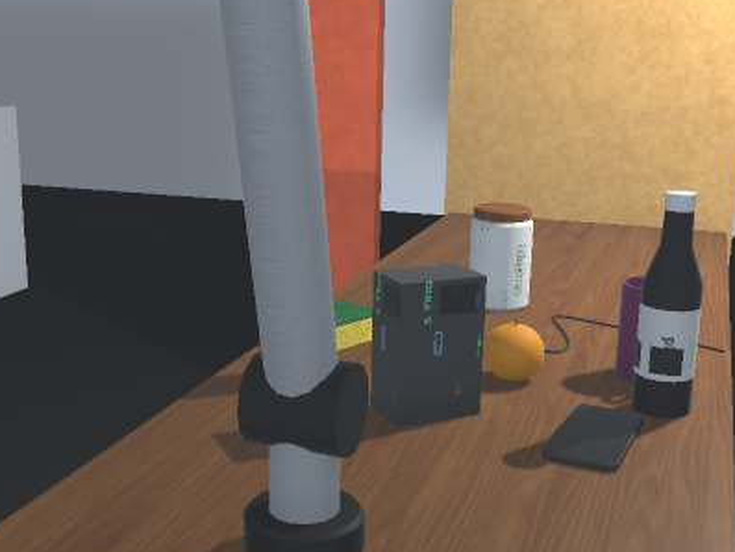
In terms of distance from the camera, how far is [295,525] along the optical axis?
756 millimetres

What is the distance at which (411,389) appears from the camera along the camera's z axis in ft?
3.393

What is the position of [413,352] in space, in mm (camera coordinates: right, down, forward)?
(46, 76, 1025)

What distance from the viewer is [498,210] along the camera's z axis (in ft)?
4.739

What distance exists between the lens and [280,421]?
0.733m

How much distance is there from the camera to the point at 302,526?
2.472ft

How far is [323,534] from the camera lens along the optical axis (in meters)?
0.745

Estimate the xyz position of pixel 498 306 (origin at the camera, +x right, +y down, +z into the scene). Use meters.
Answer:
(0.184, 0.043, 1.456)

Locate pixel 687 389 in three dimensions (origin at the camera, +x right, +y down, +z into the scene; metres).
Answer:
(0.331, 0.118, 1.079)

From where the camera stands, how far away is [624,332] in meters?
1.186

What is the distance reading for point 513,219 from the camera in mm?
1432

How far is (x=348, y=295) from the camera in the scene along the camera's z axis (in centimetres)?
153.7

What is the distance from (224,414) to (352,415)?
34.1 cm

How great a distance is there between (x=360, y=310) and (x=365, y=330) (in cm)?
3.0
